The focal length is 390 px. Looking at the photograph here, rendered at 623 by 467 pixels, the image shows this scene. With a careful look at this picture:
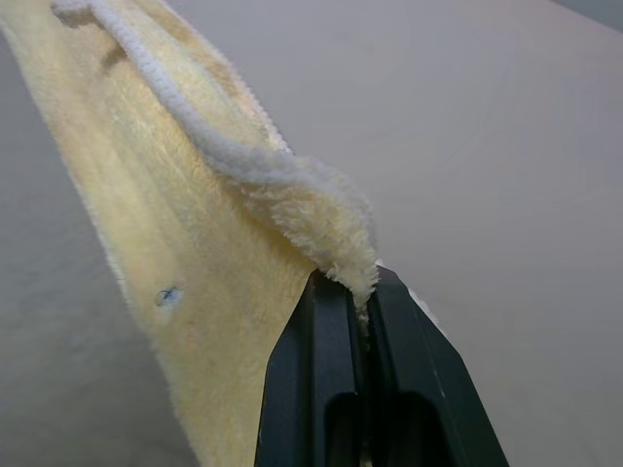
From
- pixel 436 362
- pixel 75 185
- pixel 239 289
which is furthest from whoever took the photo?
pixel 75 185

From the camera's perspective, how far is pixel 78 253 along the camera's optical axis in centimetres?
17.5

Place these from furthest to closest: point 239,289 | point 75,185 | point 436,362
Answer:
point 75,185, point 239,289, point 436,362

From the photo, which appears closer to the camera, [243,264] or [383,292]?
[383,292]

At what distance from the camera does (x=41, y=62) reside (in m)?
0.23

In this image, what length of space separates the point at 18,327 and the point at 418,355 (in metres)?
0.17

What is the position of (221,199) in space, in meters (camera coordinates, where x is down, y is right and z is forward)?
(-0.013, -0.031, 0.139)

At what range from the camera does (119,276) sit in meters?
0.16

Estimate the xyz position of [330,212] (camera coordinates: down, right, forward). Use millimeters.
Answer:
(-4, 5, 75)

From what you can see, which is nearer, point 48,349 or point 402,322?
point 402,322

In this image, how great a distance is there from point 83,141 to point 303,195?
0.16 metres

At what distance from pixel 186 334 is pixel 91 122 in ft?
0.42

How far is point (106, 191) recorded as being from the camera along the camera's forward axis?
0.17 meters

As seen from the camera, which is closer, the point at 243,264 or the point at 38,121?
the point at 243,264

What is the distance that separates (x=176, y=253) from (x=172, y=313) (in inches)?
0.92

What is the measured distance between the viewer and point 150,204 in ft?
0.54

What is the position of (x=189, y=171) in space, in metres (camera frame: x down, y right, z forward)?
(-0.026, -0.047, 0.155)

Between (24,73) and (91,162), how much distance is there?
0.10 m

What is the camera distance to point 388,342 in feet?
0.21

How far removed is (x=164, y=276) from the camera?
0.489 feet

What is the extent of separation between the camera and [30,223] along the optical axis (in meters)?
0.18

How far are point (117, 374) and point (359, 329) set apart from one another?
11.8cm

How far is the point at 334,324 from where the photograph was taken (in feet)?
0.22
